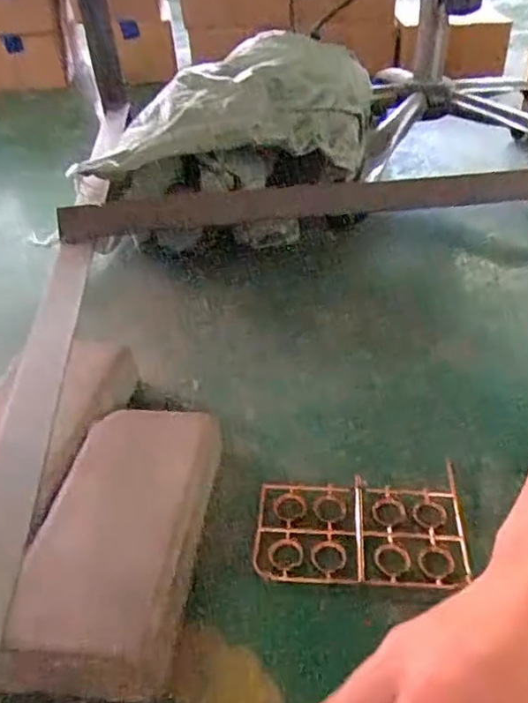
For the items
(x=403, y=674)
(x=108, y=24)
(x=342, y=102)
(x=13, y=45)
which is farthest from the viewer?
(x=13, y=45)

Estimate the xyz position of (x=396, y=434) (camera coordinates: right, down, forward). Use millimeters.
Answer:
(130, 81, 570)

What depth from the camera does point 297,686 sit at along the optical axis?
1.291 ft

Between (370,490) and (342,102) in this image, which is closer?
(370,490)

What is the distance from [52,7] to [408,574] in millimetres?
1556

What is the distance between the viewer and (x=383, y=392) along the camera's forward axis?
61.7 centimetres

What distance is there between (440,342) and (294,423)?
0.204m

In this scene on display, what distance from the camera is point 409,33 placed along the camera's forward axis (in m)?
1.367

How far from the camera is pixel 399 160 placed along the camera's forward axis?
106.5cm

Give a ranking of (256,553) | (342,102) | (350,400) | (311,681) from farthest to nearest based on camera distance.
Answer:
1. (342,102)
2. (350,400)
3. (256,553)
4. (311,681)

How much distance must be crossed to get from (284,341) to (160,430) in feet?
0.707

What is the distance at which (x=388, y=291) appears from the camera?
0.749 metres

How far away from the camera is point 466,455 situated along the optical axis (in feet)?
1.792

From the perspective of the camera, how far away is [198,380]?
64.6cm

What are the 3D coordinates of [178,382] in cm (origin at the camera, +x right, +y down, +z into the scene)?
(-9.2, 3.3, 64.2)

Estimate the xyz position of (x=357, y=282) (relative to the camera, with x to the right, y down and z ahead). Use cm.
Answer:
(12.3, -9.0, 76.3)

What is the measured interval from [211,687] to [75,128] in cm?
121.5

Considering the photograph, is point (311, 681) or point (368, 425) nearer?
point (311, 681)

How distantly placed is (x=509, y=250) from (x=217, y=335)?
1.375 ft

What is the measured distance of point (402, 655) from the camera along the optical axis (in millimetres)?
272

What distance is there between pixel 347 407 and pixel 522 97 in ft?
2.562

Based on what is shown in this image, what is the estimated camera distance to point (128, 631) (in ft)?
1.264

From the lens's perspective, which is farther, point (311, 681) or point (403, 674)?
point (311, 681)
